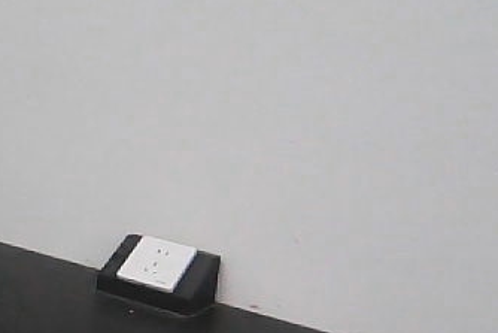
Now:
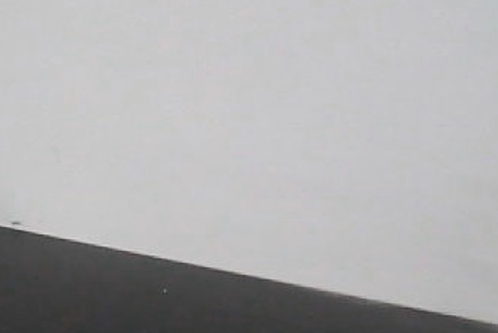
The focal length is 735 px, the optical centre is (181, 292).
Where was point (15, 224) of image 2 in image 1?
[254, 308]
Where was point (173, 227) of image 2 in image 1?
[411, 322]
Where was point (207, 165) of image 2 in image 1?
[452, 262]
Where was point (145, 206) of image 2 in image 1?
[382, 299]
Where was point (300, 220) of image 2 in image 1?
out of view
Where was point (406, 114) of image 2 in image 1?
out of view
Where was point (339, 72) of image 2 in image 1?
out of view
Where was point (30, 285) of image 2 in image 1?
out of view
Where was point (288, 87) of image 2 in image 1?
out of view
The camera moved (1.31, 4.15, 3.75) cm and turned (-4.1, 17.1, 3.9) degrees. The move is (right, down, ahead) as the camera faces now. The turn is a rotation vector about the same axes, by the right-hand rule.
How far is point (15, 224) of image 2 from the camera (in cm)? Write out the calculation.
In image 1: (254, 308)
Lens distortion: small
With the camera's turn undone = (254, 308) rotated by (4.1, -17.1, -3.9) degrees = (32, 257)
Disparity in y = 257 - 224 = 33 px
Pixels from centre = 257 - 292 = -35 px
Depth = (focal length · move down - pixels from centre · move ahead) / disparity = (735 · 4.15 - (-35) · 3.75) / 33 = (3050.25 - (-131.25)) / 33 = 3181.5 / 33 = 96.4 cm
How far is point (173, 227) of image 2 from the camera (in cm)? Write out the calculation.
In image 1: (411, 322)
Lens distortion: small
With the camera's turn undone = (411, 322) rotated by (4.1, -17.1, -3.9) degrees = (184, 261)
Disparity in y = 261 - 227 = 34 px
Pixels from centre = 261 - 292 = -31 px
Depth = (focal length · move down - pixels from centre · move ahead) / disparity = (735 · 4.15 - (-31) · 3.75) / 34 = (3050.25 - (-116.25)) / 34 = 3166.5 / 34 = 93.1 cm
